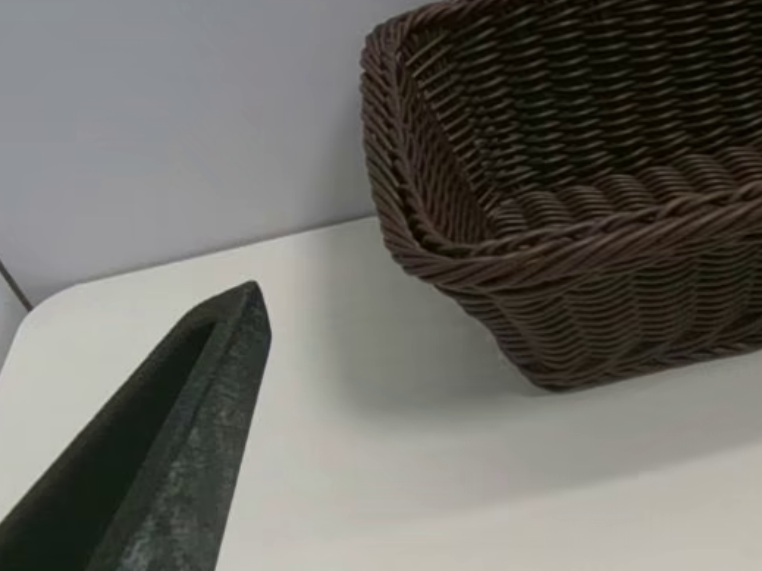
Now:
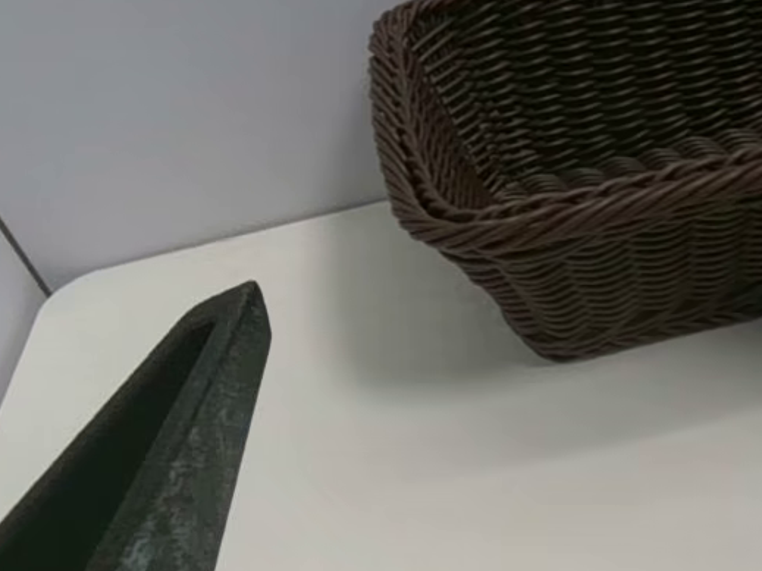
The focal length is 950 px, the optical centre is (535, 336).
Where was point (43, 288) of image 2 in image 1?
[23, 301]
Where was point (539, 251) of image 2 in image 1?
[537, 288]
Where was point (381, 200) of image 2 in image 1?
[372, 214]
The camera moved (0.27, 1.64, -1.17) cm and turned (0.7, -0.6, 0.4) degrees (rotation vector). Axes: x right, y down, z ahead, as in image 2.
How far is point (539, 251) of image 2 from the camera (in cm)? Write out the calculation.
Same point in image 1: (537, 288)
Lens distortion: small
Without the rotation = (537, 288) rotated by (-0.7, 0.6, -0.4) degrees = (547, 300)
Parallax in y = 300 - 251 = 49 px
Pixels from centre = 300 - 336 = -36 px
Depth = (focal length × move down - pixels from centre × move ahead) / parallax = (950 × 1.64 - (-36) × (-1.17)) / 49 = (1558 - 42.12) / 49 = 1515.88 / 49 = 30.9 cm
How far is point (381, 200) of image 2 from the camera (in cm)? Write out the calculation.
Same point in image 1: (372, 214)
Lens distortion: small
Without the rotation = (372, 214) rotated by (-0.7, 0.6, -0.4) degrees = (382, 227)
Parallax in y = 227 - 200 = 27 px
Pixels from centre = 227 - 336 = -109 px
Depth = (focal length × move down - pixels from centre × move ahead) / parallax = (950 × 1.64 - (-109) × (-1.17)) / 27 = (1558 - 127.53) / 27 = 1430.47 / 27 = 53.0 cm
